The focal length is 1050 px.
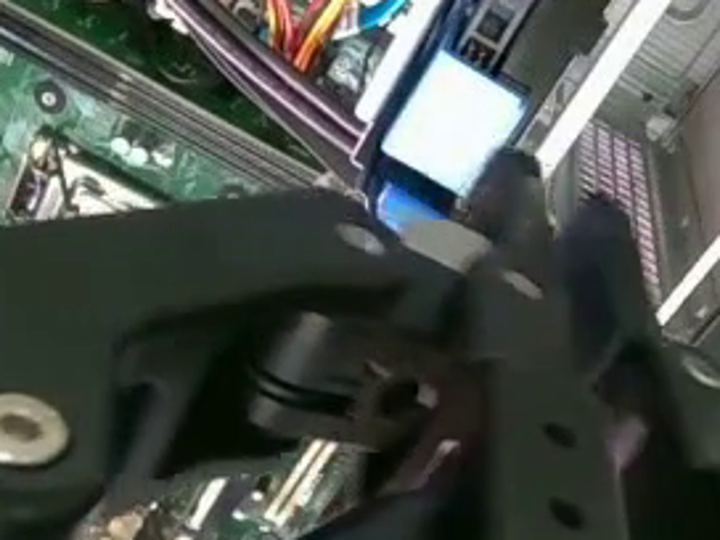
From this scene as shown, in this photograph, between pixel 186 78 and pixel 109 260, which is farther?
pixel 186 78

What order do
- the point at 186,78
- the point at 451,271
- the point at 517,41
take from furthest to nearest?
the point at 186,78, the point at 517,41, the point at 451,271

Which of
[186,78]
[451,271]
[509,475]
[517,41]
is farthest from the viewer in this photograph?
[186,78]

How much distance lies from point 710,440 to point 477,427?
0.110 ft

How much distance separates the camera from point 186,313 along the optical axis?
9.3cm

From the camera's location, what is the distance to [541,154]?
0.735ft

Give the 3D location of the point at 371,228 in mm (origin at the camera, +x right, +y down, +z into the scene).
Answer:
(2, -5, 118)

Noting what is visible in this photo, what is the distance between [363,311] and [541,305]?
23mm

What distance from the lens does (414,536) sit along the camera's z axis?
84mm

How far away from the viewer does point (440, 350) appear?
0.365 ft

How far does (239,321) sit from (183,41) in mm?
271

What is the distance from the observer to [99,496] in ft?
0.236

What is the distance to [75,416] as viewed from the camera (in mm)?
75

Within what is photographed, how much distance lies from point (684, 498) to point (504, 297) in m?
0.029

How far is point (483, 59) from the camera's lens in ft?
0.714

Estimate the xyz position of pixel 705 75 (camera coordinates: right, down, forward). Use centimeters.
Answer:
(12.1, -6.8, 35.8)

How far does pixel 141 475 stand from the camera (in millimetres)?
100

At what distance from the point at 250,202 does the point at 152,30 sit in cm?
26.0

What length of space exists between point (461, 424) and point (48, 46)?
29.4 cm

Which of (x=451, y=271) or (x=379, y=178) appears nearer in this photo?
(x=451, y=271)

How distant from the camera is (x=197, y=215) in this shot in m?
0.105

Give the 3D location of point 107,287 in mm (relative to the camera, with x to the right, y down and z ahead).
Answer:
(-21, 1, 90)
